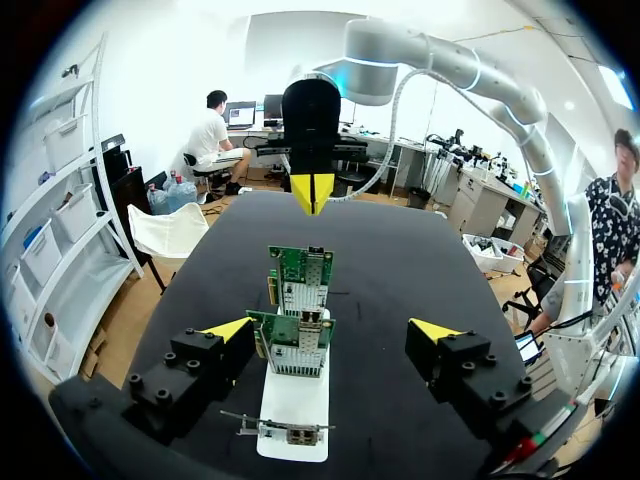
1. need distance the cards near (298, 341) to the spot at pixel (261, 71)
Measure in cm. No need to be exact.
Just about 322 centimeters.
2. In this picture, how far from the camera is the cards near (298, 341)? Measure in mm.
About 158 millimeters from the camera.
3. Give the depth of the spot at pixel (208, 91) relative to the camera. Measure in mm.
Approximately 1972 millimeters.
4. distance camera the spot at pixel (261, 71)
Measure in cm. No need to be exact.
204 centimeters.
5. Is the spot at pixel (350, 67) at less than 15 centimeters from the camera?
No.
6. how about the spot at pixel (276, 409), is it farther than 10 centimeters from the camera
Yes.
